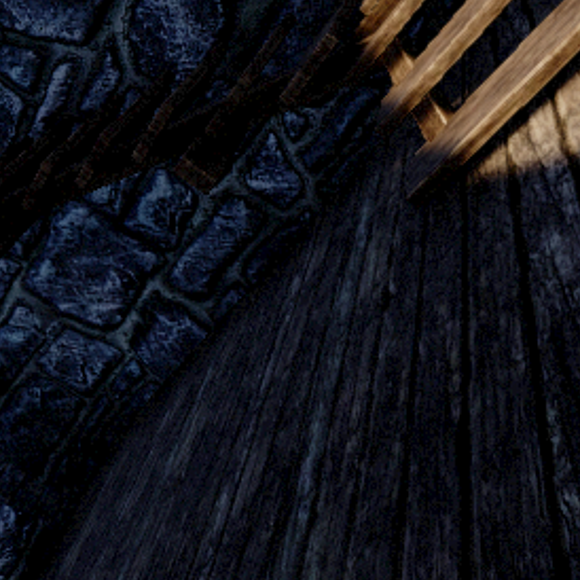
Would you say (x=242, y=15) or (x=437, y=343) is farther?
(x=242, y=15)

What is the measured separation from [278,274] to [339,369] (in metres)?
1.96

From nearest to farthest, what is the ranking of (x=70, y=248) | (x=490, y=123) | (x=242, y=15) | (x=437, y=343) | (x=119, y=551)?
(x=437, y=343) → (x=490, y=123) → (x=119, y=551) → (x=242, y=15) → (x=70, y=248)

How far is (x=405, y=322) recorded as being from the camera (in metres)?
2.14

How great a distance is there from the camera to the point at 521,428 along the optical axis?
1.35 meters

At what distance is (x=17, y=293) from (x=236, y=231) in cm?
202

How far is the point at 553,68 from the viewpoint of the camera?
2178 millimetres

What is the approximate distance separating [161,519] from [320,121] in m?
2.42

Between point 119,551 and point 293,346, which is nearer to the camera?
point 293,346

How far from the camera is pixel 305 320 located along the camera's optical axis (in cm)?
312

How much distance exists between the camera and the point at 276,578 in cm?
178

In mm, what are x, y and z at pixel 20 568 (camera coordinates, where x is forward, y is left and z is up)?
(4900, 2089, -2151)

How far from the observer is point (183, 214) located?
4.61m

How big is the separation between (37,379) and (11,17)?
311 centimetres

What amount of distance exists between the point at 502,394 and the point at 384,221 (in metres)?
1.63

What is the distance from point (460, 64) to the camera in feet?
11.9

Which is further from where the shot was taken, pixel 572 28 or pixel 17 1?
pixel 17 1

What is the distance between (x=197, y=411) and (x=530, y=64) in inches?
96.3

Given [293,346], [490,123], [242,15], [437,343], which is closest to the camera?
[437,343]

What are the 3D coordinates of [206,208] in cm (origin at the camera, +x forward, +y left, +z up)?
(455, 59, 54)

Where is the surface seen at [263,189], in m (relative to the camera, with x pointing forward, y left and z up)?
(4.40, 0.20, 0.63)

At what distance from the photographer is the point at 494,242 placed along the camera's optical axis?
6.48 ft

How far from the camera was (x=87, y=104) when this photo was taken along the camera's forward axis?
428 centimetres
